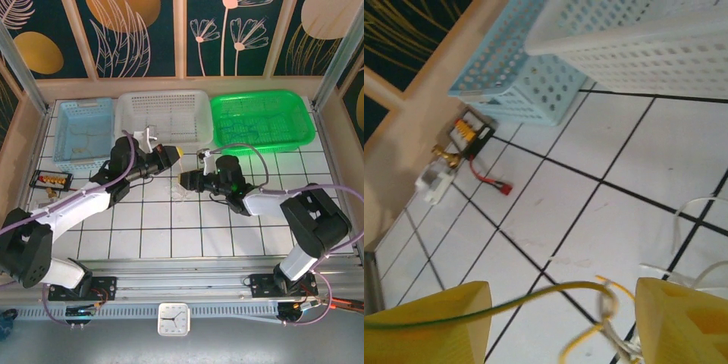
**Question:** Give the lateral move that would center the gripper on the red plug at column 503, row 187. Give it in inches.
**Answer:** 2.6 in to the left

